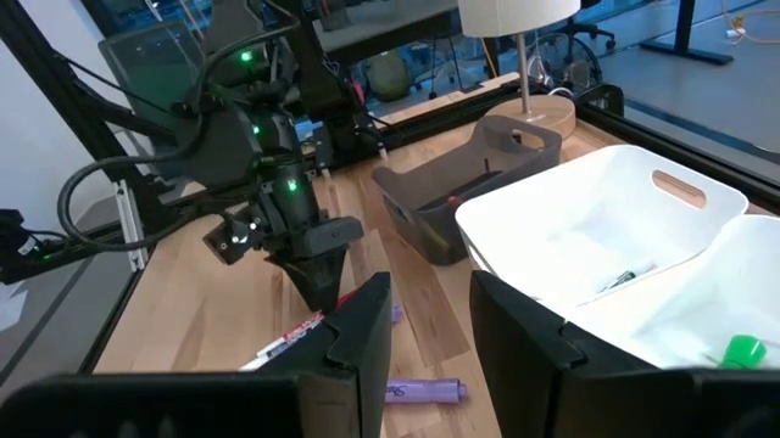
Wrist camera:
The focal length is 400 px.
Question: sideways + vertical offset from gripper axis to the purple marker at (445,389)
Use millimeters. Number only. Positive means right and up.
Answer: +26, -173

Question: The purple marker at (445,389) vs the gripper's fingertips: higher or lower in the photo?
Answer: lower

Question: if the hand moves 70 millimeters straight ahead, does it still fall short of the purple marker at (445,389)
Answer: yes

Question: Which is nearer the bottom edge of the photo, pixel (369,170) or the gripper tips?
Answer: the gripper tips

